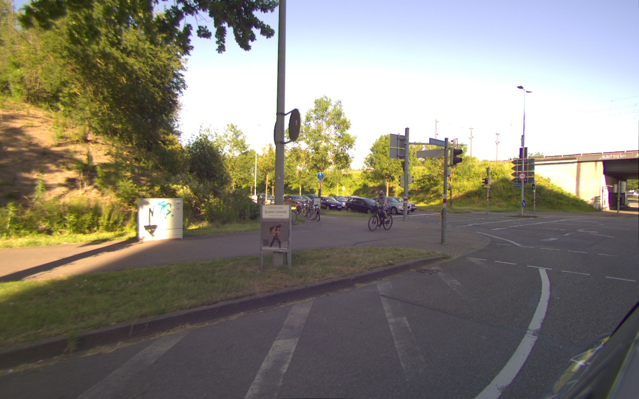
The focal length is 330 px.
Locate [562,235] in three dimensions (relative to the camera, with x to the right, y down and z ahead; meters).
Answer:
(10.43, 1.63, 13.90)

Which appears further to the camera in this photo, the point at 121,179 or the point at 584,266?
the point at 121,179

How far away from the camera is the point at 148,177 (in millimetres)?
13895

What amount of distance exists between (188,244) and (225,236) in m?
1.61

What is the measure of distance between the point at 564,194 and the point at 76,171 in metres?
49.1

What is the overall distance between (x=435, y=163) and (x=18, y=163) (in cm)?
4142

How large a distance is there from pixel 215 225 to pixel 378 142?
129 ft

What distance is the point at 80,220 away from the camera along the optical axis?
9747 millimetres

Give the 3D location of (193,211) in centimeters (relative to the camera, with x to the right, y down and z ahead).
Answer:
(-520, 66, 1416)

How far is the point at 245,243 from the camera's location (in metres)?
9.11

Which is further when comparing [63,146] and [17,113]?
[17,113]

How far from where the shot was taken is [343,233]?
1211 centimetres

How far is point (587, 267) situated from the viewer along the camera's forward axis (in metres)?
7.37

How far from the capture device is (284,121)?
6.53 meters

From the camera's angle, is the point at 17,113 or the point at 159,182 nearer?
the point at 159,182

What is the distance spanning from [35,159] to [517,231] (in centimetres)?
2061

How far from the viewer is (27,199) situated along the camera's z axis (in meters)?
10.4

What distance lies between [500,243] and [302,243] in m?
7.25

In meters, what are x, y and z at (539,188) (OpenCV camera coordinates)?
(28.54, -0.95, 42.00)

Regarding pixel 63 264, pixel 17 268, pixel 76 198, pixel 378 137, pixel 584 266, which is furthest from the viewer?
pixel 378 137

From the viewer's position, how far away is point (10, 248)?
279 inches

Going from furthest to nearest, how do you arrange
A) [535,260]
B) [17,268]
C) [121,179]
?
[121,179] → [535,260] → [17,268]

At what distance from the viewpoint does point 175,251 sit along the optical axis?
755 cm
